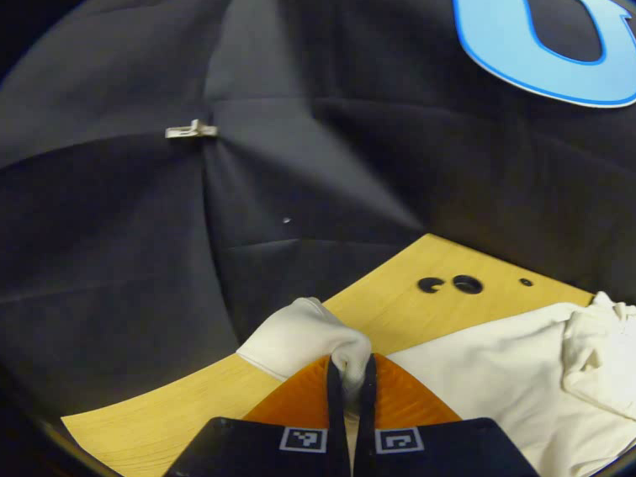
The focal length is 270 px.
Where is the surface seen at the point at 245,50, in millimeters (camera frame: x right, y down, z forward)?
(-176, -455, 432)

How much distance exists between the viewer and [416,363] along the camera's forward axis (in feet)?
0.794

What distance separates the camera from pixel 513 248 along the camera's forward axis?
0.393 m

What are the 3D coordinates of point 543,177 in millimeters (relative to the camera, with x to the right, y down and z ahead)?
(328, -106, 286)

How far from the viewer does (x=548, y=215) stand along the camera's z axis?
1.016 ft

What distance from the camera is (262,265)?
599 mm

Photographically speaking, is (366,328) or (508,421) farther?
(366,328)

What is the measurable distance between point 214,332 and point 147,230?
0.329 meters

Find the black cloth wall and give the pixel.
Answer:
(322, 140)

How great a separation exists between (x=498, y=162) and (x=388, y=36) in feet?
1.007

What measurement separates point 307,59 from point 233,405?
2.120ft

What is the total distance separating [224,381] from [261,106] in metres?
0.548

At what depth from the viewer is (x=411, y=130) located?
406 millimetres

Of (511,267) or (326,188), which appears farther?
(326,188)

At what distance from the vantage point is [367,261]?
602mm

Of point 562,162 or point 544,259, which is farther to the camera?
point 544,259

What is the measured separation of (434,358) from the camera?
245mm

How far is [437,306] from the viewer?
33.1 cm
